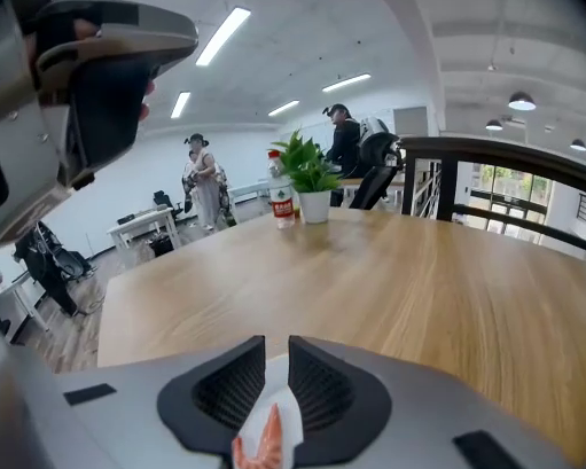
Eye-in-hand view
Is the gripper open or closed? The gripper is slightly open, with a narrow gap between its black fingers.
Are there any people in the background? Yes, there are people in the background.
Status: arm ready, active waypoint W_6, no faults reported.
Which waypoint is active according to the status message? W_6
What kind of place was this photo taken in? An indoor office-like room
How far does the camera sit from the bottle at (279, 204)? 55.1 cm
